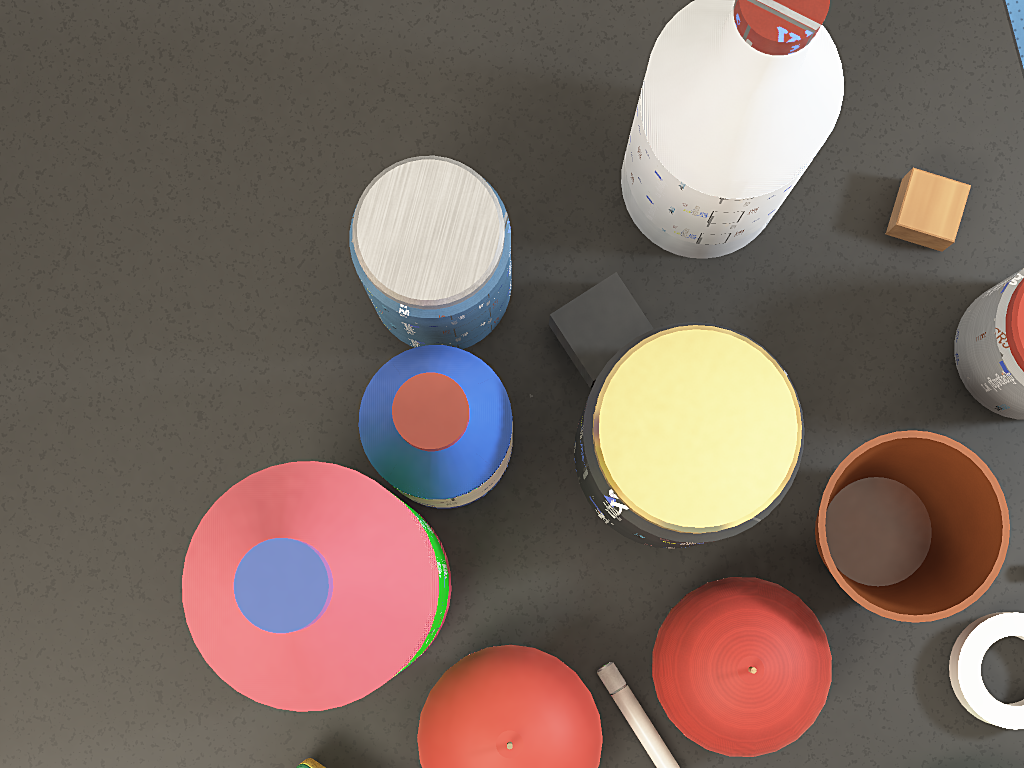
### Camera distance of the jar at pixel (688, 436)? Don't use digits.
eight hundred six millimetres

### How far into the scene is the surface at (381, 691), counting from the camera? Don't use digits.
nine hundred forty-five millimetres

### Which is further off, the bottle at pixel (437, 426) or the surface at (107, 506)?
the surface at (107, 506)

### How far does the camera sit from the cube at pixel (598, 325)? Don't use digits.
nine hundred twenty-five millimetres

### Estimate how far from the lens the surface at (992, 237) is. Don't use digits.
nine hundred sixty-six millimetres

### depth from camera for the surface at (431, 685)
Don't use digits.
nine hundred forty-five millimetres

